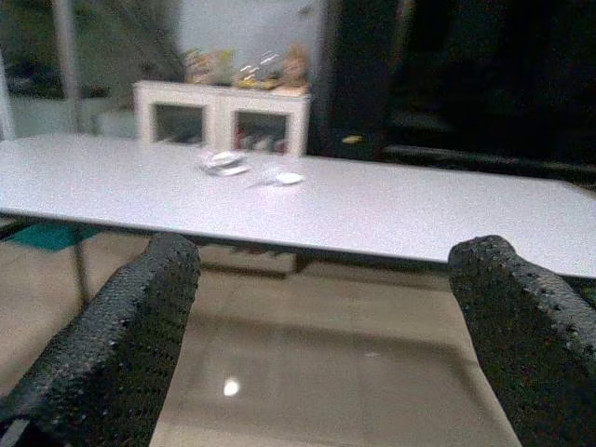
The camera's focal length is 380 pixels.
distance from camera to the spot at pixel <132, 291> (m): 0.07
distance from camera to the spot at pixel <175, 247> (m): 0.09
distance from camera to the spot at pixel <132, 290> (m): 0.07
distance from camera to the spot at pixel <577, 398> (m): 0.06
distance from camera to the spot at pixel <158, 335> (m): 0.08
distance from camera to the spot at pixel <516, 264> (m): 0.08
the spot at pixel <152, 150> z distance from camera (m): 1.03
